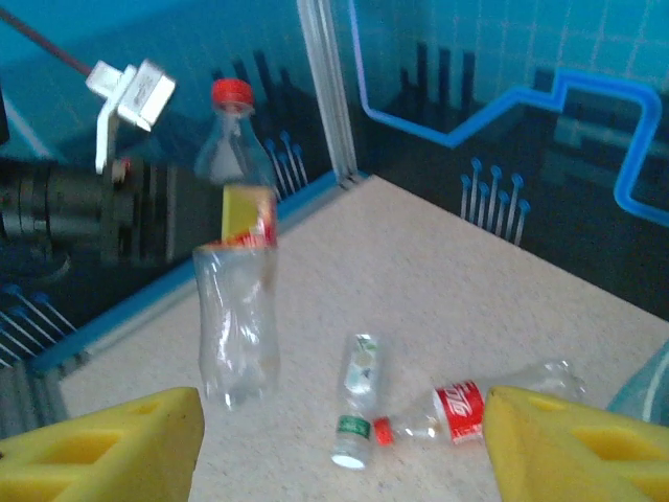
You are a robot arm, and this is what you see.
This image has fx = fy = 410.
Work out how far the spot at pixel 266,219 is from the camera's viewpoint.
About 30.2 cm.
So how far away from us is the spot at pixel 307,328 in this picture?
Estimated at 64.1 cm.
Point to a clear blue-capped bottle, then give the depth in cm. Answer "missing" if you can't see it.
missing
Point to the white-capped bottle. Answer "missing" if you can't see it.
355,413
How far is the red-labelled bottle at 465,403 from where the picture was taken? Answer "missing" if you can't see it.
The red-labelled bottle at 465,403 sits about 45.5 cm away.
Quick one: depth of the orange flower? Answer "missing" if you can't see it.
missing
